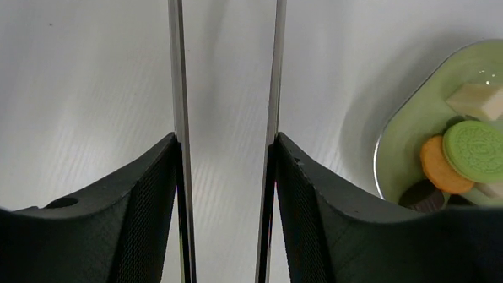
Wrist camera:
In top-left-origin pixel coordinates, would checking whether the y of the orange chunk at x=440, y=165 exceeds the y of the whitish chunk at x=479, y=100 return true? yes
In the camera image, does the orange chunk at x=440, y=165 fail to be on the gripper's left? yes
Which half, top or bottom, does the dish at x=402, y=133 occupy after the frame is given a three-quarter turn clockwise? top
